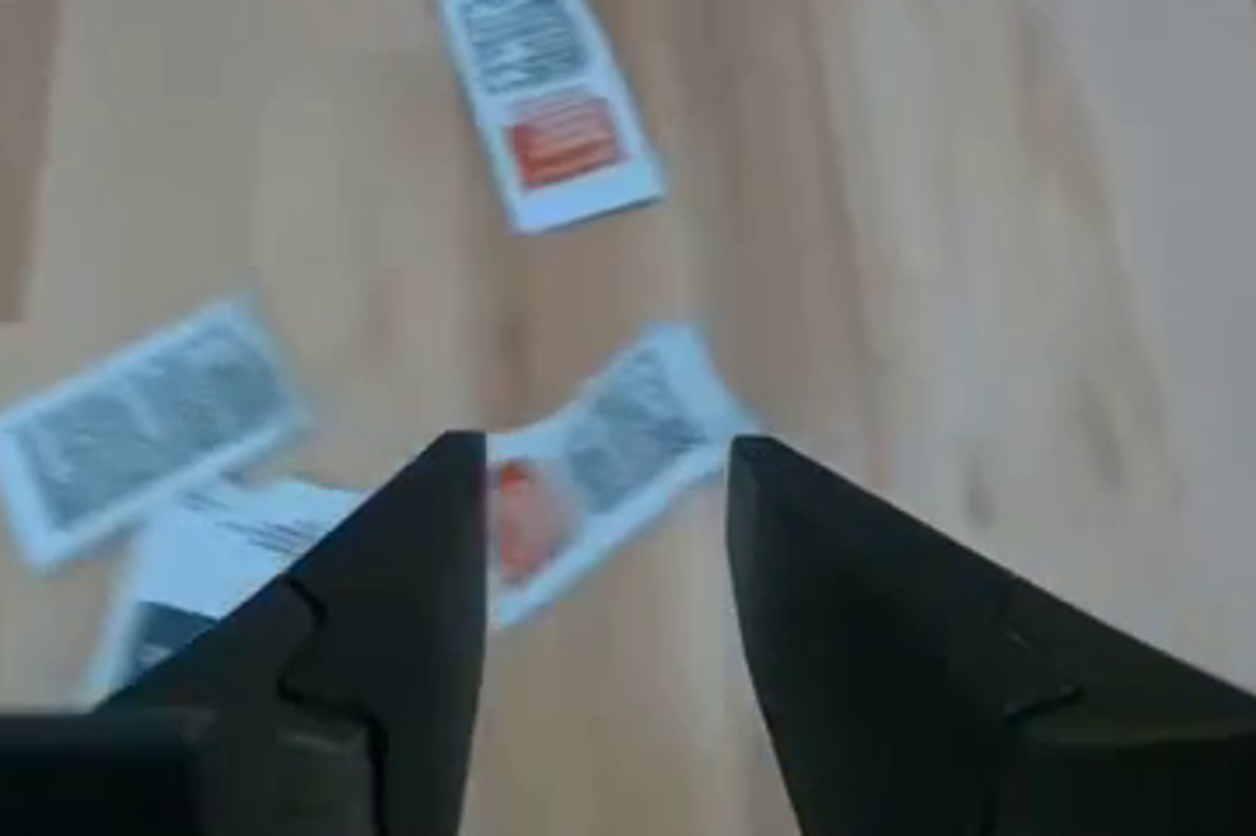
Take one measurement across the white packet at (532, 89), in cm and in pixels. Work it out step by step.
Actual size ~ 3.1 cm
Opposite edges: (475, 110), (613, 61)
Size in the image = sqrt((613 - 475)**2 + (110 - 61)**2) = 146 px
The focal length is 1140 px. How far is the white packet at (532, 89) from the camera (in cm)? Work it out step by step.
Distance = focal length * actual size / size in the image = 1140 * 3.1 / 146 = 24.2 cm
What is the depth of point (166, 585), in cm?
20.5
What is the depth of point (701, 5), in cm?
24.6
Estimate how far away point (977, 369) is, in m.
0.218
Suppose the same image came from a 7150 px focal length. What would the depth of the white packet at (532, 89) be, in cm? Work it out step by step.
Distance = focal length * actual size / size in the image = 7150 * 3.1 / 146 = 151.8 cm
